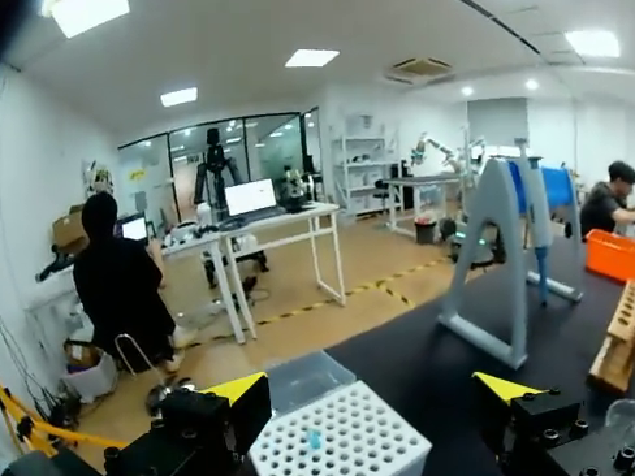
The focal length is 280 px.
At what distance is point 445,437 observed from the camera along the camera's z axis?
0.686 ft

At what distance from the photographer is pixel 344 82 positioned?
4.50 meters

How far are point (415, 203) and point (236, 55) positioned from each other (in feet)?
9.95

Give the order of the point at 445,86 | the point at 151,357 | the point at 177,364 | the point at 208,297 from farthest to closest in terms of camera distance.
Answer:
1. the point at 445,86
2. the point at 208,297
3. the point at 177,364
4. the point at 151,357

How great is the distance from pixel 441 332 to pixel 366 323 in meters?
1.44

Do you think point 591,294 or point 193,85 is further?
point 193,85

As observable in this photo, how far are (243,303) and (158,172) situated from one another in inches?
178.57

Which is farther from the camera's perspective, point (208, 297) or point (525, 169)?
point (208, 297)

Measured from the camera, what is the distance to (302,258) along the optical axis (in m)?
3.22

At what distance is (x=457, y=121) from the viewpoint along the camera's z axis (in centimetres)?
550.9

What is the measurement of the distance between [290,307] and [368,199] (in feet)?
10.48

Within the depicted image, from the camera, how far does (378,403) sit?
211 mm

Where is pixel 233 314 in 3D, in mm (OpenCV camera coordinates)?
(-554, 470, 1685)

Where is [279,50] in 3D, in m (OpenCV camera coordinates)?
(-0.603, -2.417, 2.935)

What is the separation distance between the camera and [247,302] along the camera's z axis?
2324 millimetres

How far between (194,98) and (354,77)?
2748mm

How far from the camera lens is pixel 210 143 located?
2.83 meters

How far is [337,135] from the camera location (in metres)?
4.69

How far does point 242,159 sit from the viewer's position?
5.51m

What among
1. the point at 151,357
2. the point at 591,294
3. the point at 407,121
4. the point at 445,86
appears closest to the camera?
the point at 591,294

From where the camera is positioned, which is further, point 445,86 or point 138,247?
point 445,86

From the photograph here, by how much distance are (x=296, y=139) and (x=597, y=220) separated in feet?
18.54

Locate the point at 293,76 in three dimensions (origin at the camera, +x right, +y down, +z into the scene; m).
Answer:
(-0.511, -2.705, 4.046)
